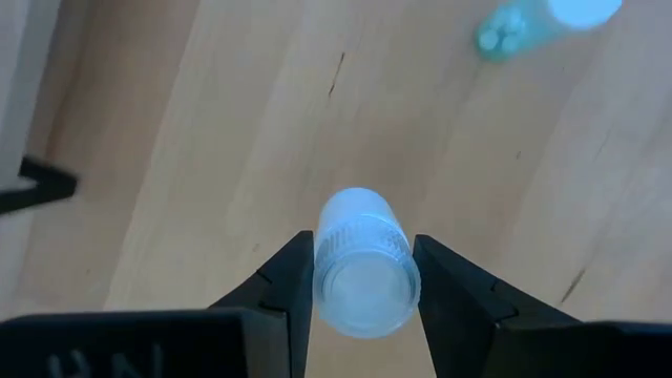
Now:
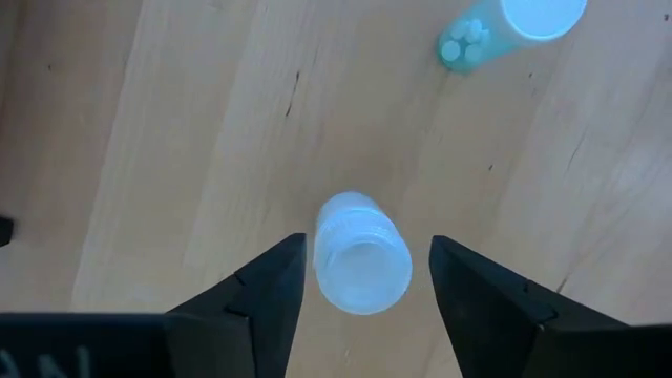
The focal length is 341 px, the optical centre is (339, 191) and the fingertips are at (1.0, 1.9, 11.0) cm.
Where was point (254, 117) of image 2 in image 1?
[298, 96]
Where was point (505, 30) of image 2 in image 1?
[545, 19]
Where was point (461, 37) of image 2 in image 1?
[499, 27]
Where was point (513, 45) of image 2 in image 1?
[553, 34]
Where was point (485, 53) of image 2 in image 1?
[522, 43]
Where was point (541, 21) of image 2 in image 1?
[581, 10]
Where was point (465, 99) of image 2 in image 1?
[499, 88]
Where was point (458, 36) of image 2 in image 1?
[496, 26]
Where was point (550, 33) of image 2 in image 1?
[588, 23]
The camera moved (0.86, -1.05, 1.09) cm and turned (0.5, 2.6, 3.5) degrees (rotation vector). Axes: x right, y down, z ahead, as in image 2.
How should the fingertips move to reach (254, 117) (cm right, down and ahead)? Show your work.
In image 1: (298, 96)
Lens distortion: small
With the camera's turn undone = (298, 96) rotated by (-0.5, -2.6, -3.5) degrees = (277, 102)
Shift in x = 277 − 254 = 23 px
Pixels from centre = 277 − 339 = -62 px
Depth = (focal length × move right − pixels from centre × move ahead) / shift = (341 × 0.86 − (-62) × 1.09) / 23 = (293.26 − (-67.58)) / 23 = 360.84 / 23 = 15.7 cm
Right of the camera = (x − centre x) × depth / focal length = (254 − 339) × 15.7 / 341 = -3.9 cm
Down from the camera = (y − centre y) × depth / focal length = (117 − 191) × 15.7 / 341 = -3.4 cm
Offset = (right, down, depth) − fingertips = (-3.9, -3.4, 15.7) − (1.0, 1.9, 11.0) = (-4.9, -5.3, 4.7) cm
Would the fingertips close on that exact spot? no
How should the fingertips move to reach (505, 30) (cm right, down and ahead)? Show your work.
In image 1: (545, 19)
Lens distortion: small, but there's too little parallax to triangulate reliably
Estimated depth ≈ 10.4 cm
Right of the camera = (x − centre x) × depth / focal length = (505 − 339) × 10.4 / 341 = 5.1 cm
Down from the camera = (y − centre y) × depth / focal length = (30 − 191) × 10.4 / 341 = -4.9 cm
Offset = (right, down, depth) − fingertips = (5.1, -4.9, 10.4) − (1.0, 1.9, 11.0) = (4.1, -6.8, -0.6) cm
Would the fingertips close on that exact spot? no
